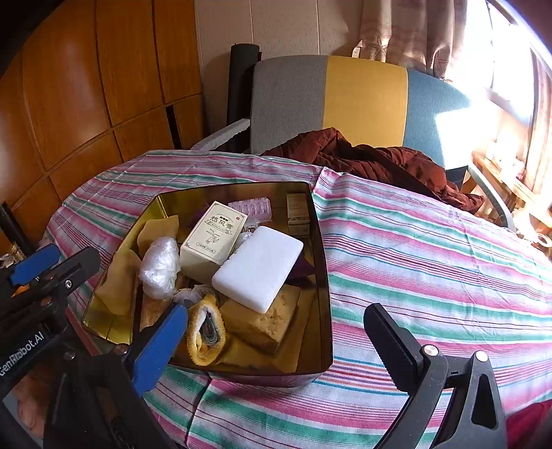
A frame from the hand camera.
- dist the point at 160,125 to the brown garment at 373,159: 112 cm.
- the brown garment at 373,159 camera depth: 52 cm.
- proximity winner the point at 312,279 vs the point at 200,246: The point at 200,246.
- 3D dist the point at 312,279 to the point at 333,69: 97 cm.
- camera range to the point at 160,125: 96 cm.
- depth reading for the point at 444,229: 32 cm.
- 3D distance between the point at 200,246 and the point at 266,230: 8 cm.
